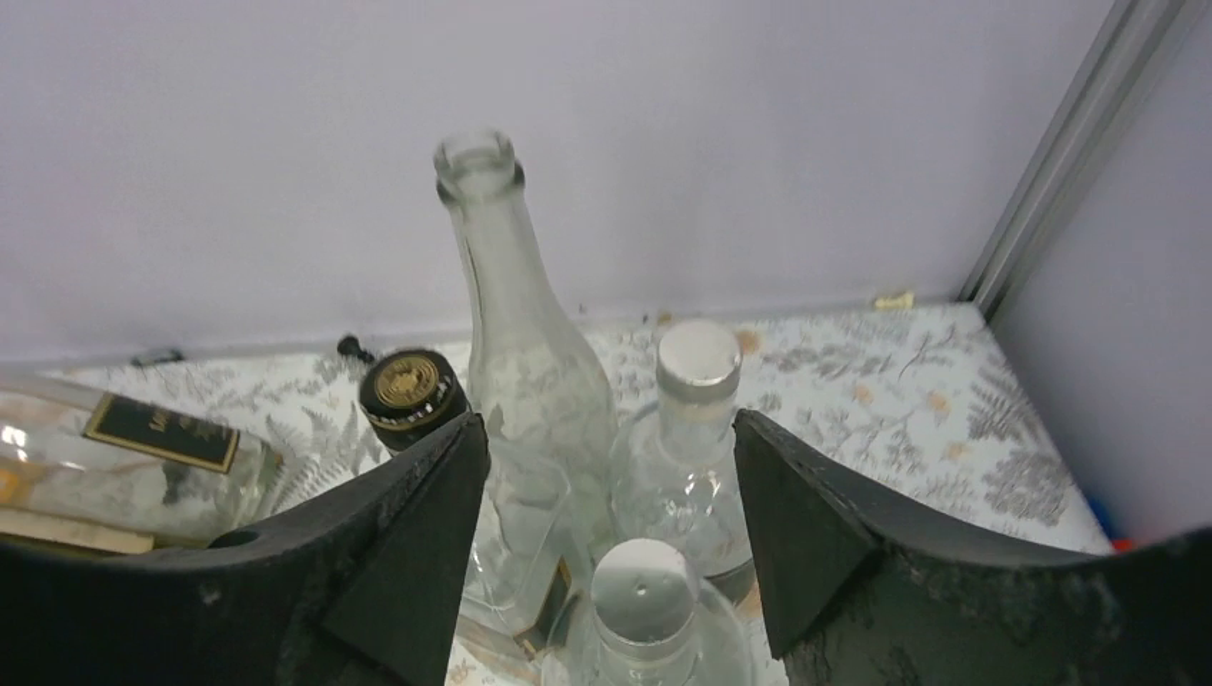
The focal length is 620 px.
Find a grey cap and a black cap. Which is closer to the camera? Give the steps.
Grey cap: pixel (696, 349), depth ≈ 23.9 cm
Black cap: pixel (410, 393), depth ≈ 17.9 cm
Comparison: 17.9 < 23.9
Closer: black cap
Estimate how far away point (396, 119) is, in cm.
42.0
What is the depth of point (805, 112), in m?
0.429
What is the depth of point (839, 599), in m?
0.080
